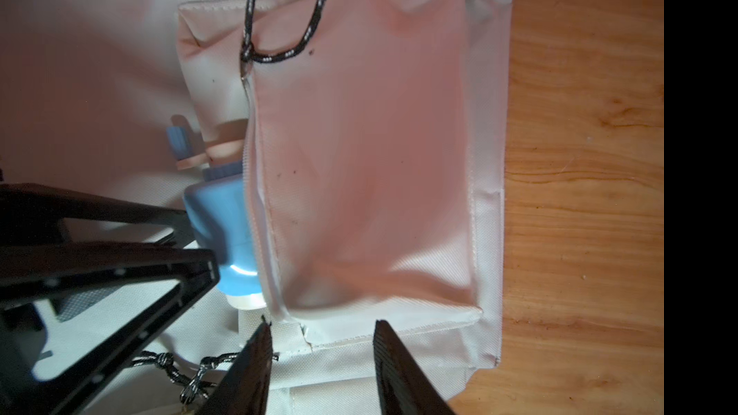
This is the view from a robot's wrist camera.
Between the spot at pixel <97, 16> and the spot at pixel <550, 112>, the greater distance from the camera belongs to the spot at pixel <550, 112>.
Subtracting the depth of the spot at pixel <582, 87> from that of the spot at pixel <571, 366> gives 0.047 m.
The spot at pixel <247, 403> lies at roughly 0.066 m from the camera.
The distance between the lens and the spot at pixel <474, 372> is 0.222 m.
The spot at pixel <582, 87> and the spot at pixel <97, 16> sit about 0.347 m from each other.
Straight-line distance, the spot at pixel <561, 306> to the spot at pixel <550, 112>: 0.160 m.
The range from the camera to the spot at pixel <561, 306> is 0.209 m.
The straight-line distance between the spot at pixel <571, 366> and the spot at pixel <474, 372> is 0.092 m.
